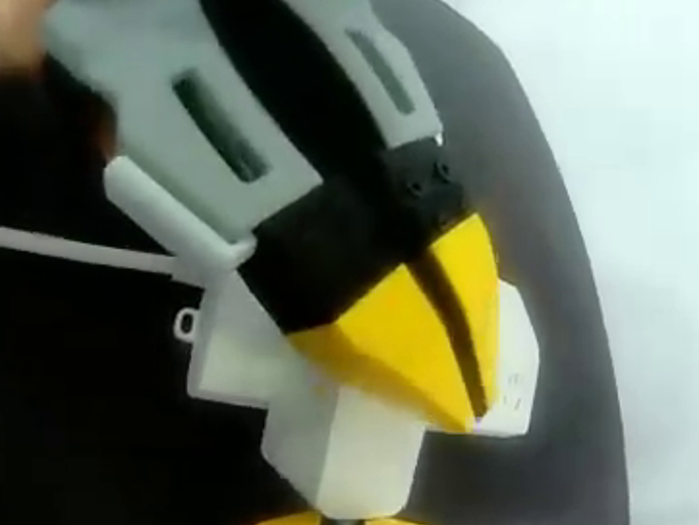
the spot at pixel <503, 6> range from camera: 637 mm
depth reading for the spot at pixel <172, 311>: 153 mm
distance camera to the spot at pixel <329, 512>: 91 mm
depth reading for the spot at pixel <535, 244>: 376 mm
